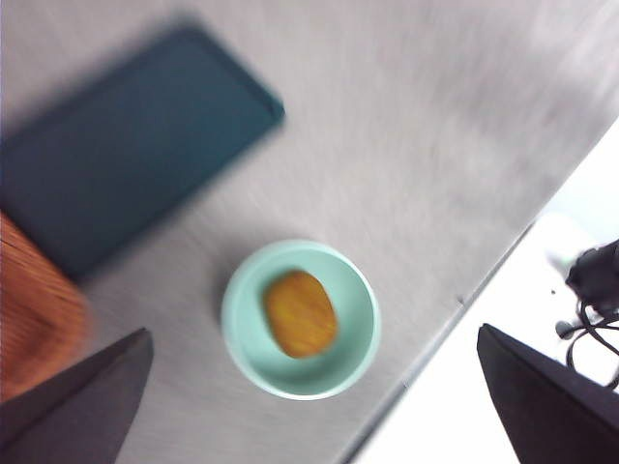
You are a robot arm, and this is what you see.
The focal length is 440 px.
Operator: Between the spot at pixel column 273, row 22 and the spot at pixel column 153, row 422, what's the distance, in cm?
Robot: ~43.8cm.
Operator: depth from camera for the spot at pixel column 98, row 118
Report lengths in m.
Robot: ~0.436m.
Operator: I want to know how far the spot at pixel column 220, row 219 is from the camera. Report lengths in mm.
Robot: ~422mm.
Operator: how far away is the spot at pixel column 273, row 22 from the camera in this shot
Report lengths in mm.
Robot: ~516mm.
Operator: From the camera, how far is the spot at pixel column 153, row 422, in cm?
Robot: ~35.2cm.
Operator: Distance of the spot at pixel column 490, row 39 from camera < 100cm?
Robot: Yes.
